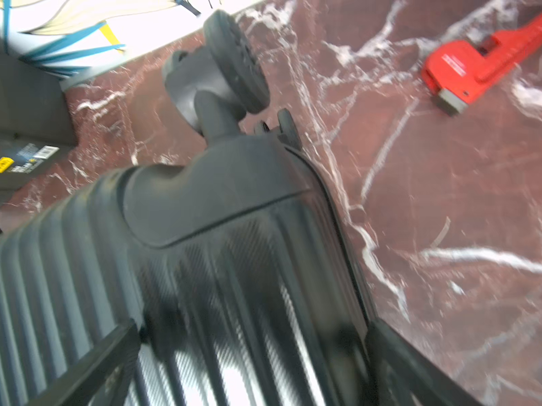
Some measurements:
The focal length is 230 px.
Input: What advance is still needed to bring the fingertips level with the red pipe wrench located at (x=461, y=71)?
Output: It's 18.8 cm.
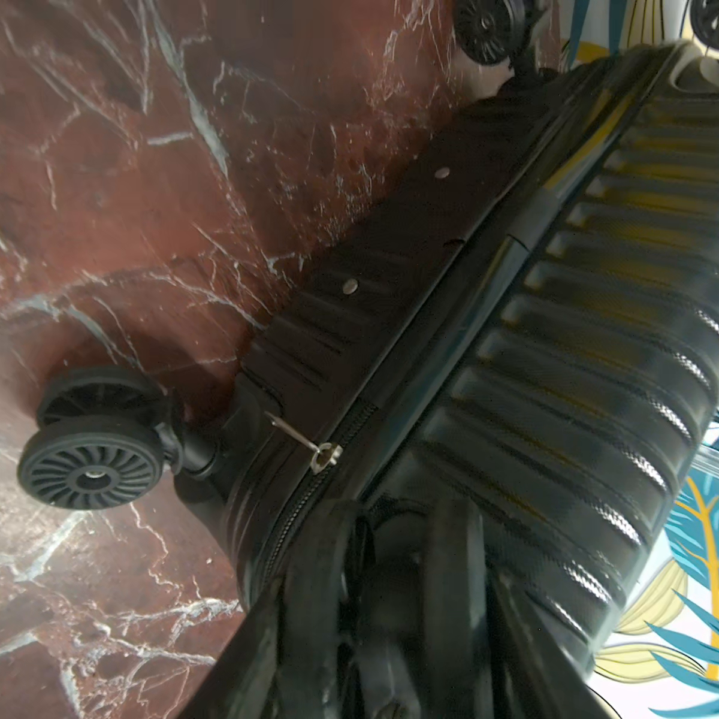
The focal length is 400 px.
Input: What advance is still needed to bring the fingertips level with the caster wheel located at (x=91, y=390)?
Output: It's 9.7 cm.
